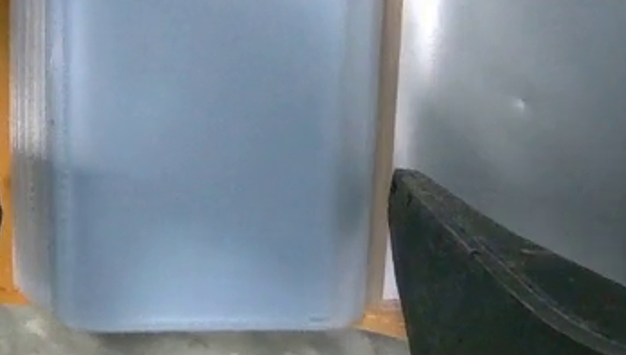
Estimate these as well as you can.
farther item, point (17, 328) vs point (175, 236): Point (17, 328).
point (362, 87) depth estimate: 14.6 cm.
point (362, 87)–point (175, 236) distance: 4.4 cm.
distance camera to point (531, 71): 14.6 cm.
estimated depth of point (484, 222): 11.7 cm.
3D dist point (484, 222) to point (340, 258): 4.1 cm.
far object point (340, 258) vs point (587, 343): Point (340, 258).
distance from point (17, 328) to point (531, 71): 12.0 cm.
